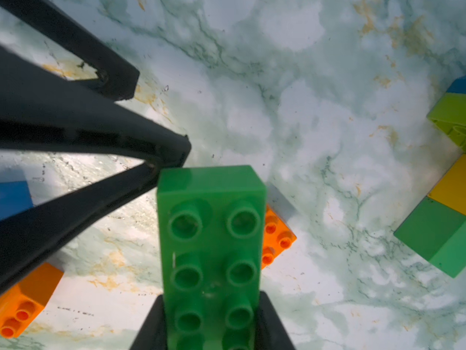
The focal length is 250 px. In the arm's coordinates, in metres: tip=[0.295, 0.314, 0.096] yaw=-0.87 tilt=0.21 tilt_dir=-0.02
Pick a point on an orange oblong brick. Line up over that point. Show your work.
Orange oblong brick: pixel (17, 306)
Spot straight below the gripper: (202, 308)
Error right in the picture ~ -0.107 m
Error up in the picture ~ -0.047 m
Picture right, in the arm's axes = (cos(yaw), sin(yaw)) = (cos(-0.87), sin(-0.87)) = (0.645, -0.764)
Picture up, in the arm's axes = (-sin(yaw), cos(yaw)) = (0.764, 0.645)
Move = error right * picture right + error up * picture up = -0.107 * (0.645, -0.764) + (-0.047) * (0.764, 0.645) = (-0.105, 0.051) m
New position = tip + move = (0.295, 0.314) + (-0.105, 0.051) = (0.190, 0.365) m
Length of the move = sqrt((-0.105)**2 + 0.051**2) = 0.117 m
Already lined up (within 0.02 m)? 0.117 >= 0.02, so no
